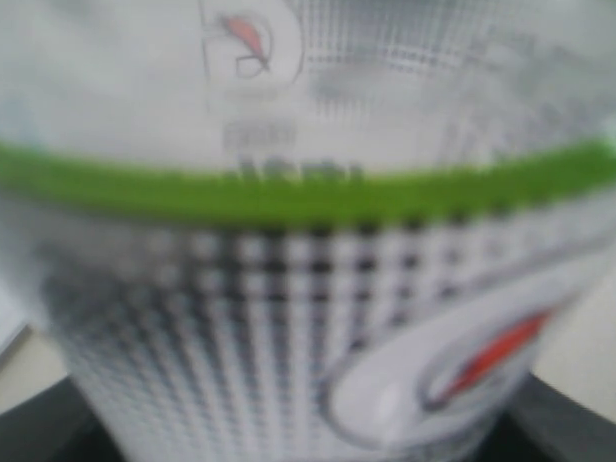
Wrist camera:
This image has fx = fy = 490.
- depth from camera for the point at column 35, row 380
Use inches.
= 7.2
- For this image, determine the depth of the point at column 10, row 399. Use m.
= 0.179
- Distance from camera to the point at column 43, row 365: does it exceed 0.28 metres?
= Nope
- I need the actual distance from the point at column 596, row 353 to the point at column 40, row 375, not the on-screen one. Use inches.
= 7.7
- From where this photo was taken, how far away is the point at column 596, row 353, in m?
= 0.169
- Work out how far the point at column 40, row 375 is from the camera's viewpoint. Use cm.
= 18.6
